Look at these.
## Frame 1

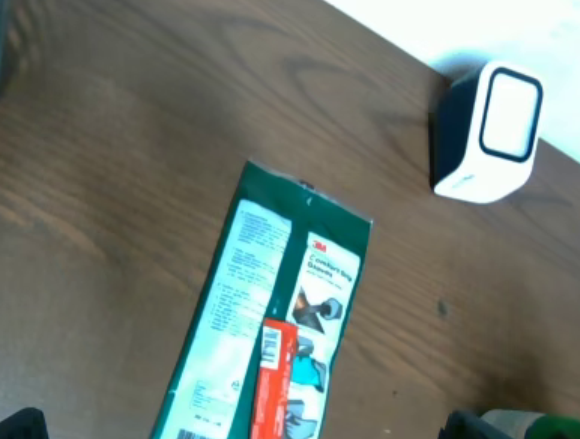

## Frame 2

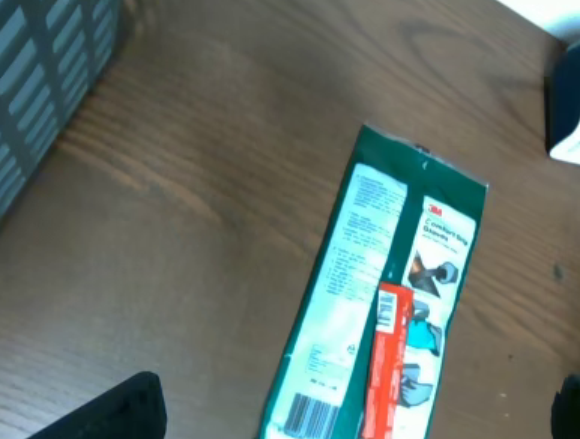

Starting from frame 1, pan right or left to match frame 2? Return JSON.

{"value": "left"}

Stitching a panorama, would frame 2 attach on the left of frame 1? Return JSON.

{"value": "yes"}

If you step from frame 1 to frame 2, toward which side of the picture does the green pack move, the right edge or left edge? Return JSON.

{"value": "right edge"}

